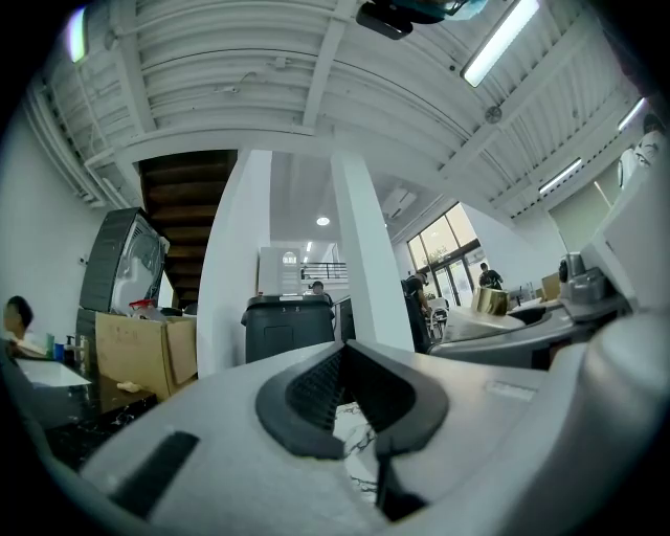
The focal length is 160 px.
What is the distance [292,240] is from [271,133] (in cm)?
531.0

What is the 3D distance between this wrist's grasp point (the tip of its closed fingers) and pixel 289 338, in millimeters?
846

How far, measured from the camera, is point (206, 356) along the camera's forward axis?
0.59 m

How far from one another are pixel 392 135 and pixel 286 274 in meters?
2.04

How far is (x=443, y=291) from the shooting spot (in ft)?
17.22

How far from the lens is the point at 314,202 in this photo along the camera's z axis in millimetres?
5280

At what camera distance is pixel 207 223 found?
1.59m

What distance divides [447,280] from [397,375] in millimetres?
6439

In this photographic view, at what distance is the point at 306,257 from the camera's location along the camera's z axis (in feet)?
20.14

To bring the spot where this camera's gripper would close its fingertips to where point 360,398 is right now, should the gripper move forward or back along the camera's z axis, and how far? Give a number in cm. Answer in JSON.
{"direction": "back", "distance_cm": 2.2}

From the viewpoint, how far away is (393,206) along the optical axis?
5.37m

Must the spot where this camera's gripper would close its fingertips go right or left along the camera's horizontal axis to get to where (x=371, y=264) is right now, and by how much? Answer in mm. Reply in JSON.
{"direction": "right", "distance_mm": 153}

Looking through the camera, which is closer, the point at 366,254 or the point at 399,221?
the point at 366,254

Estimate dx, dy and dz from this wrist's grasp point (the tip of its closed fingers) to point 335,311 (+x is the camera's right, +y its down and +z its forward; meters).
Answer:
(-0.044, 0.368, 1.311)

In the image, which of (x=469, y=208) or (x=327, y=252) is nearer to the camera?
(x=469, y=208)

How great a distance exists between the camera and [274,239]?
599.5 centimetres

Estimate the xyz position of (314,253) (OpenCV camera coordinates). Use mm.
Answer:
(-993, -466, 6272)

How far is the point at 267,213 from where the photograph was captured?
2.68 m

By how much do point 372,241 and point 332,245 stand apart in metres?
5.85

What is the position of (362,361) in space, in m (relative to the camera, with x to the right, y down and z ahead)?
(0.014, 0.059, 0.088)

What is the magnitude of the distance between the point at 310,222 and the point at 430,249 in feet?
15.79

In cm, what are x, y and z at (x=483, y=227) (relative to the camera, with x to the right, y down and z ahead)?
(460.3, -121.6, 400.8)

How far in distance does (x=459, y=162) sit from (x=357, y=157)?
4.975 feet

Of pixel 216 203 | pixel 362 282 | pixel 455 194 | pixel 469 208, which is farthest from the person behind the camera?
pixel 469 208

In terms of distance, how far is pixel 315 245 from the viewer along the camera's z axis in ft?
21.01

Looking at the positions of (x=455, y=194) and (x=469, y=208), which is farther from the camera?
(x=469, y=208)

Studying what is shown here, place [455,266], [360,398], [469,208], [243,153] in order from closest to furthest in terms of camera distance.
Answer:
[360,398]
[243,153]
[469,208]
[455,266]
